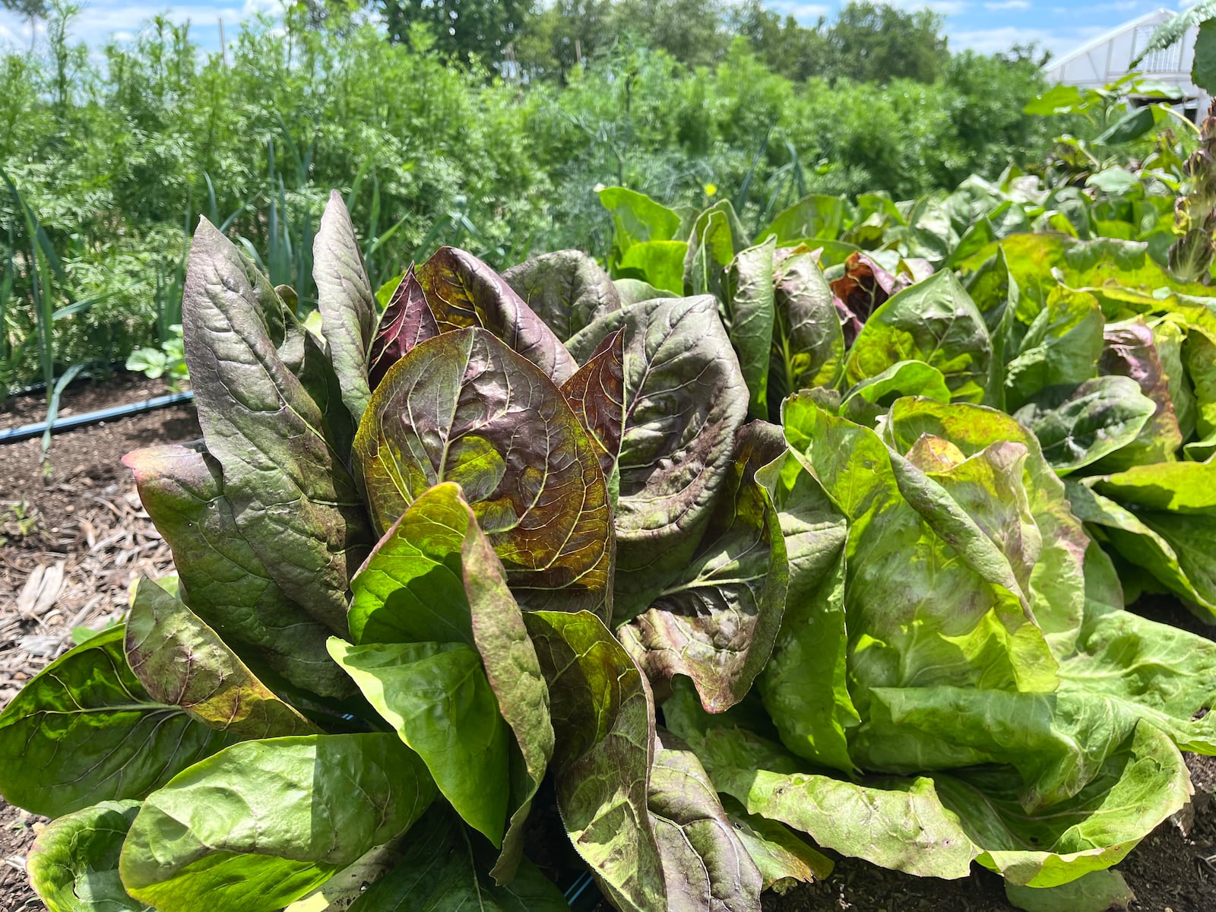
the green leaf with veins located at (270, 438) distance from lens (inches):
17.7
